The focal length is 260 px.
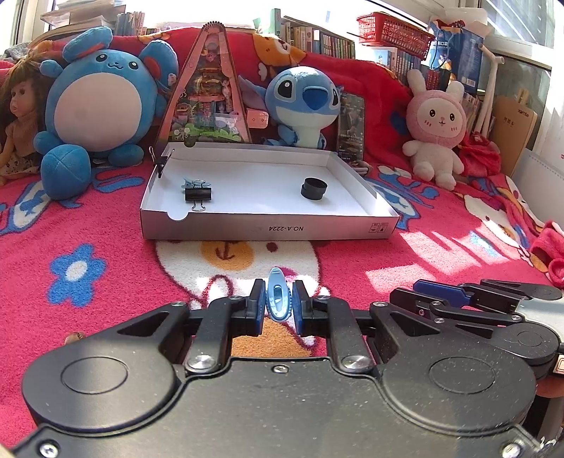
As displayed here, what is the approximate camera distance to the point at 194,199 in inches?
12.30

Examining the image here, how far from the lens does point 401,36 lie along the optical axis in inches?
20.32

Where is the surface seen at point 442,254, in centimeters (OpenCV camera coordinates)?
(22.5, 4.6, 31.3)

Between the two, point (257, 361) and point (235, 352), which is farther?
point (235, 352)

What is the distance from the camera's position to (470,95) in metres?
0.59

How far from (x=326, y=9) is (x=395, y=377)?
2.802 ft

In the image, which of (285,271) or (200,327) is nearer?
(200,327)

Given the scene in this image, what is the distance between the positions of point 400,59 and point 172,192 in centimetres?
64.9

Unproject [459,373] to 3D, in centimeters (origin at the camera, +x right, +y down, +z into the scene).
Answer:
(4.5, 3.8, 4.6)

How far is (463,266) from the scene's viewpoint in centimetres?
29.5

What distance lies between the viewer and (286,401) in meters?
0.05

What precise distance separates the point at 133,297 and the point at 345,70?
603 millimetres

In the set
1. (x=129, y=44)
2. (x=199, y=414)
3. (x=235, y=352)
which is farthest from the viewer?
(x=129, y=44)

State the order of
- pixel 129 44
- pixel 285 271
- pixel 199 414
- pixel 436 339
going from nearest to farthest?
pixel 199 414, pixel 436 339, pixel 285 271, pixel 129 44

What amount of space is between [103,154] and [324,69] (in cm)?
48.7

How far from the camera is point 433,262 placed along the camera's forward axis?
297 millimetres

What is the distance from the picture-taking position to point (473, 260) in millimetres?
314

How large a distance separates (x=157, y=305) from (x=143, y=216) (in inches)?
3.44

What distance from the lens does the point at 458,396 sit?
39mm

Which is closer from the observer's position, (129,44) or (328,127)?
(129,44)

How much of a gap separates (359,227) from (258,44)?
425 mm

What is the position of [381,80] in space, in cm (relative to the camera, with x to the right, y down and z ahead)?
(24.1, -33.7, 53.2)

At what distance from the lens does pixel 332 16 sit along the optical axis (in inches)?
23.14
